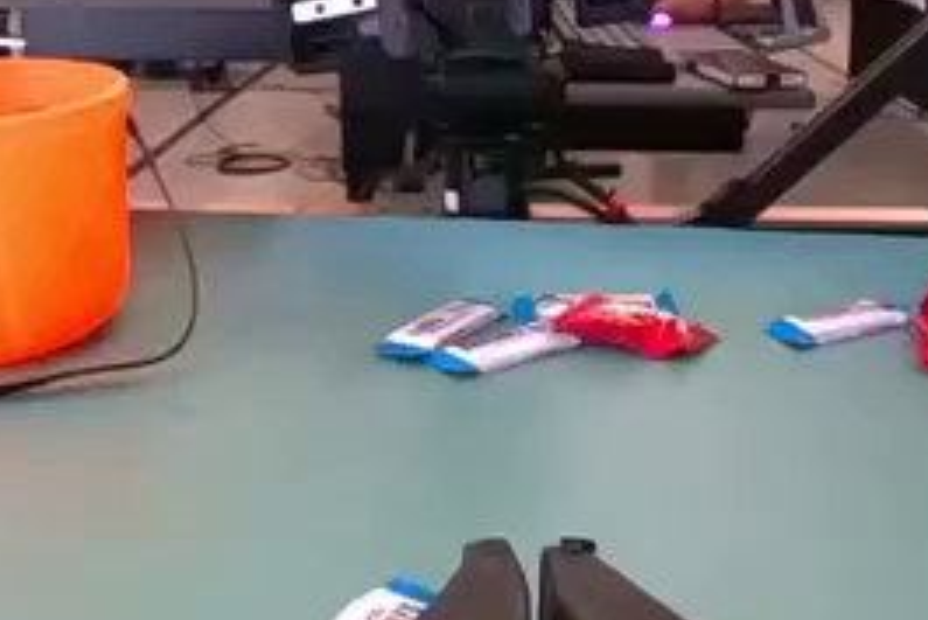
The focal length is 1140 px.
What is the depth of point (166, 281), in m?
0.660
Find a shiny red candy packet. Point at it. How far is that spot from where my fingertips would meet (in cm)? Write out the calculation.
Where the fingertips would meet: at (535, 593), depth ~ 11.0 cm
Shiny red candy packet: at (625, 327), depth ~ 58.1 cm
Forward = object depth - fingertip depth = 58.1 - 11.0 = 47.1 cm
Right of the fingertips ~ 9.0 cm
Down from the fingertips ~ -5.4 cm
Distance = sqrt(forward**2 + right**2 + down**2) = sqrt(47.1**2 + 9.0**2 + (-5.4)**2) = 48.3 cm
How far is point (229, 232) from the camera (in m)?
0.744
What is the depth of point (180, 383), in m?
0.532
